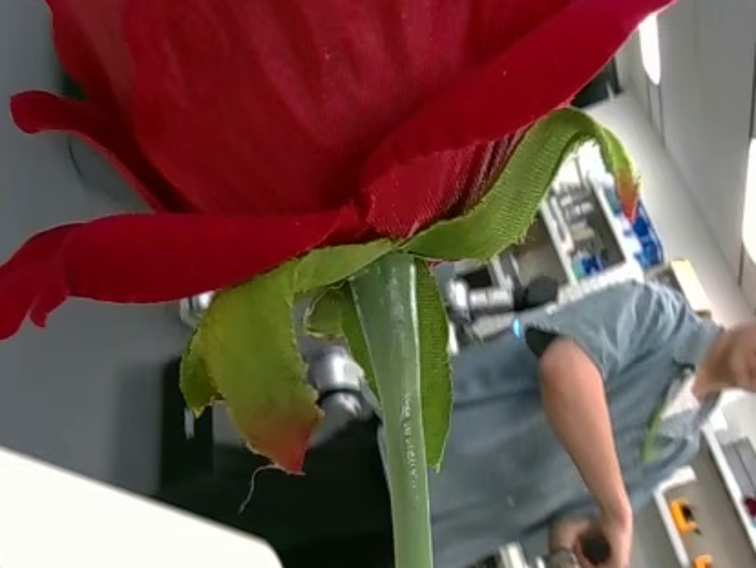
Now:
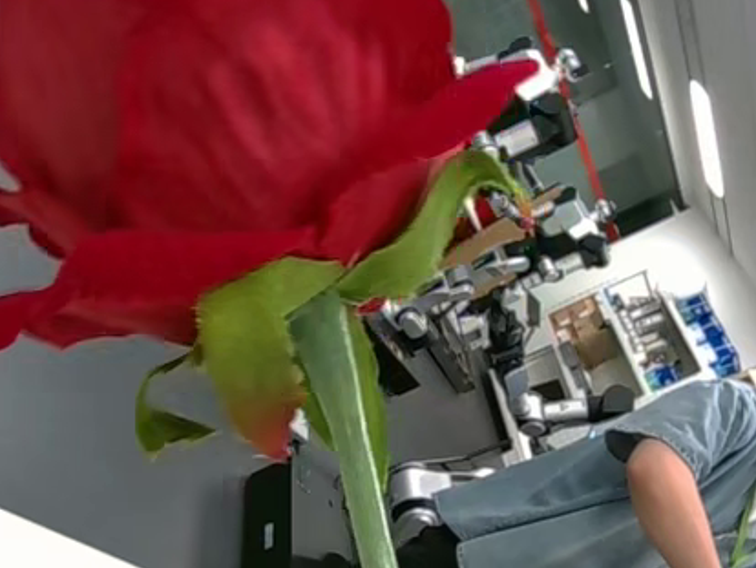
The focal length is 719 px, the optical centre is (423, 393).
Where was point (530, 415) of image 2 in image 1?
[455, 303]
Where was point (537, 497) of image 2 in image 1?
[459, 386]
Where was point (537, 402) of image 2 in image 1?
[463, 290]
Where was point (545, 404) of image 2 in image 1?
[470, 292]
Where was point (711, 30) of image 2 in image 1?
out of view
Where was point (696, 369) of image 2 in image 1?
[621, 259]
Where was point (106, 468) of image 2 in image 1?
[11, 353]
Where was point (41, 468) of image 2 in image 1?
out of view
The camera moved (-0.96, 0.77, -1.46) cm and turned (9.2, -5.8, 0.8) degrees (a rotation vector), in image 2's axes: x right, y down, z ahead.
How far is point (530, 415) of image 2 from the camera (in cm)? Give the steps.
In image 1: (455, 303)
Lens distortion: small
Corrected for the turn = (455, 303) rotated by (-9.2, 5.8, -0.8) degrees = (528, 418)
Parallax in y = 418 - 415 = 3 px, too small to triangulate
Estimated depth ≈ 228.1 cm
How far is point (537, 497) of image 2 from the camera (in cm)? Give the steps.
In image 1: (459, 386)
Lens distortion: small
Corrected for the turn = (459, 386) rotated by (-9.2, 5.8, -0.8) degrees = (534, 502)
Parallax in y = 502 - 497 = 5 px, too small to triangulate
Estimated depth ≈ 128.7 cm
